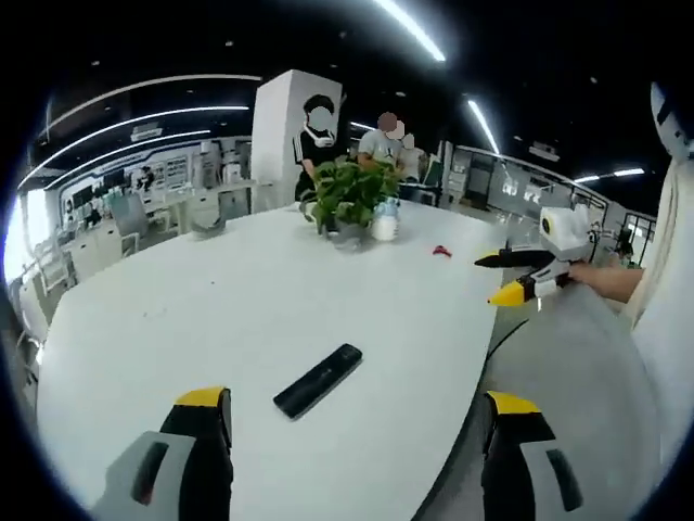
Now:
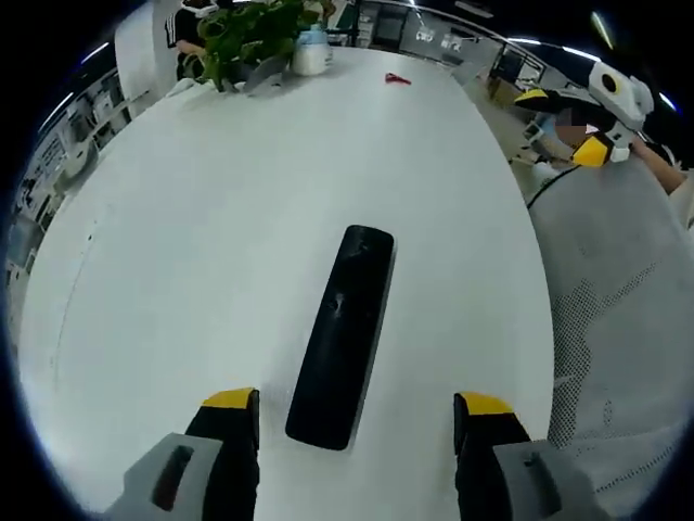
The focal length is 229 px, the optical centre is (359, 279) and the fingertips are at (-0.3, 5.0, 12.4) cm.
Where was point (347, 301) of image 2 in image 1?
[331, 372]
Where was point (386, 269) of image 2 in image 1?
[351, 365]
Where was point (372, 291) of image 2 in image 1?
[340, 371]
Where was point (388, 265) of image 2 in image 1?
[353, 364]
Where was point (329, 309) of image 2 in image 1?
[320, 372]
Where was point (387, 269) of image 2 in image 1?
[352, 365]
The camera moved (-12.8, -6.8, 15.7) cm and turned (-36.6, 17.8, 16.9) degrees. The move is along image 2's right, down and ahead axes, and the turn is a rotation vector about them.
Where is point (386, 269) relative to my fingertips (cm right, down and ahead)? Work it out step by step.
Same point in image 1: (351, 365)
Lens distortion: small
Without the rotation = (351, 365) rotated by (36.6, -17.8, -16.9) degrees = (281, 225)
Shift in x = 281 − 386 = -105 px
Pixels from centre = 281 − 359 = -78 px
Depth = (focal length × move right − pixels from centre × move ahead) / shift = (229 × (-12.8) − (-78) × 15.7) / (-105) = (-2931.2 − (-1224.6)) / (-105) = -1706.6 / (-105) = 16.3 cm
Right of the camera = (x − centre x) × depth / focal length = (386 − 359) × 16.3 / 229 = 1.9 cm
Down from the camera = (y − centre y) × depth / focal length = (269 − 279) × 16.3 / 229 = -0.7 cm
From the fingertips = (right, down, depth) − fingertips = (1.9, -0.7, 16.3) − (-0.3, 5.0, 12.4) = (2.2, -5.7, 3.9) cm
If I closed now, would that point be between the fingertips? no
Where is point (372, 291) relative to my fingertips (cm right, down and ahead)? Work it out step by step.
Same point in image 1: (340, 371)
Lens distortion: small
Without the rotation = (340, 371) rotated by (36.6, -17.8, -16.9) degrees = (272, 234)
Shift in x = 272 − 372 = -100 px
Pixels from centre = 272 − 359 = -87 px
Depth = (focal length × move right − pixels from centre × move ahead) / shift = (229 × (-12.8) − (-87) × 15.7) / (-100) = (-2931.2 − (-1365.9)) / (-100) = -1565.3 / (-100) = 15.7 cm
Right of the camera = (x − centre x) × depth / focal length = (372 − 359) × 15.7 / 229 = 0.9 cm
Down from the camera = (y − centre y) × depth / focal length = (291 − 279) × 15.7 / 229 = 0.8 cm
From the fingertips = (right, down, depth) − fingertips = (0.9, 0.8, 15.7) − (-0.3, 5.0, 12.4) = (1.2, -4.2, 3.3) cm
If I closed now, would that point be between the fingertips? no
